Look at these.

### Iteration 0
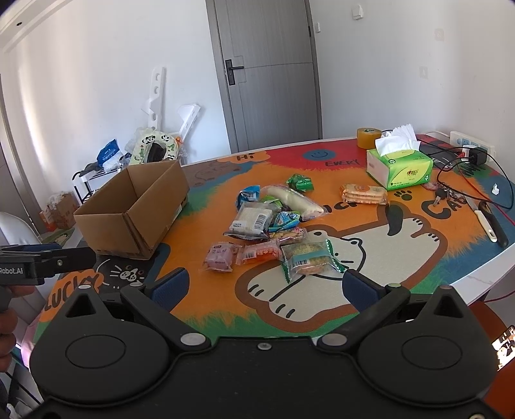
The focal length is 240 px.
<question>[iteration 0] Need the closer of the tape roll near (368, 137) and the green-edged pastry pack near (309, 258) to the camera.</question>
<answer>green-edged pastry pack</answer>

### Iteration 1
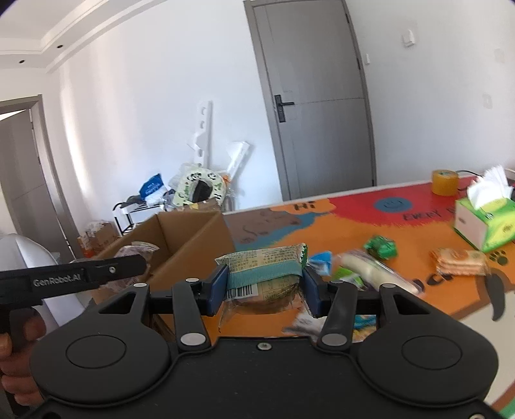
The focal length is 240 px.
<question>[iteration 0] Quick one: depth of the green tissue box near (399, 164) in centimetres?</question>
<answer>42.5</answer>
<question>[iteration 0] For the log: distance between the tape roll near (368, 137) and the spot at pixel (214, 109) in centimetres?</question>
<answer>162.1</answer>
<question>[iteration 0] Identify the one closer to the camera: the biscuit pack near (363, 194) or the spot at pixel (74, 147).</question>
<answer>biscuit pack near (363, 194)</answer>
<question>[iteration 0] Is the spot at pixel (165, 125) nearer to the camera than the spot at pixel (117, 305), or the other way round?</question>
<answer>spot at pixel (117, 305)</answer>
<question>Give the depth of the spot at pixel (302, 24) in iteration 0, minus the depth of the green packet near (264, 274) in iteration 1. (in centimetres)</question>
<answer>147.2</answer>
